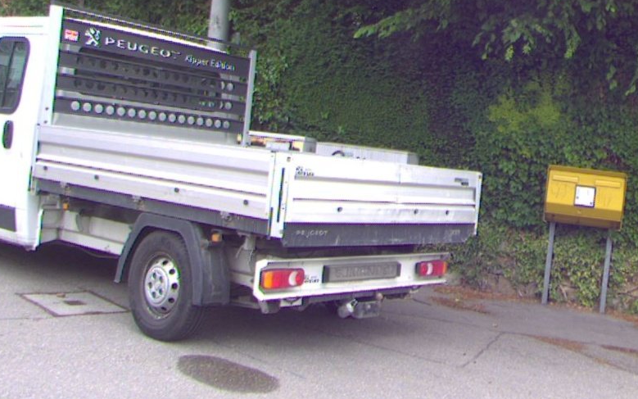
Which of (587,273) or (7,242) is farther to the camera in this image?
(587,273)

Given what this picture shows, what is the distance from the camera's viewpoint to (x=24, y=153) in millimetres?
7196

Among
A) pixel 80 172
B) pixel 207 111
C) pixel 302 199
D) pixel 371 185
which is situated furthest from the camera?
pixel 207 111

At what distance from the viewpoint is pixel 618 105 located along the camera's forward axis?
846cm

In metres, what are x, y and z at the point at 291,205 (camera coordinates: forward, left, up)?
(5.00, 0.14, -0.03)

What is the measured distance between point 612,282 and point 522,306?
3.47 feet

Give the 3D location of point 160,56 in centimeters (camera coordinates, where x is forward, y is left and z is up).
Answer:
(760, 134, 122)

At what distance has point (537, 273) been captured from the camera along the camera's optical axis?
8893 mm

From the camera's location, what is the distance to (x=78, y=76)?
23.9 ft

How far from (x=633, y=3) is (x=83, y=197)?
5309 millimetres

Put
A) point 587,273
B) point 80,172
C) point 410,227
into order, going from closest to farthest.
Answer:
point 410,227
point 80,172
point 587,273

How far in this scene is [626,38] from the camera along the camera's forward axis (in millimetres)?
8234

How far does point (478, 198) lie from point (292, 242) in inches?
74.9

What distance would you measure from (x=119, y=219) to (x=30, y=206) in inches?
31.3

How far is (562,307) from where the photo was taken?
28.4 ft

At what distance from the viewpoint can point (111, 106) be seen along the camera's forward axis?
7379 millimetres

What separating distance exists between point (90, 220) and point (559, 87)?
4834 millimetres

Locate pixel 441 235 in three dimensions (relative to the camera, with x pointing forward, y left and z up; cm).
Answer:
(617, -94, -27)

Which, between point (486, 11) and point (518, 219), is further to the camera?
point (518, 219)

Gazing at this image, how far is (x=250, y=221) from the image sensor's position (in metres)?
5.31

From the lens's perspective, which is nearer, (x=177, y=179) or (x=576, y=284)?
(x=177, y=179)

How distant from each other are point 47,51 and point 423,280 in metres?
3.41

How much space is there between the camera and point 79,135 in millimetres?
6552
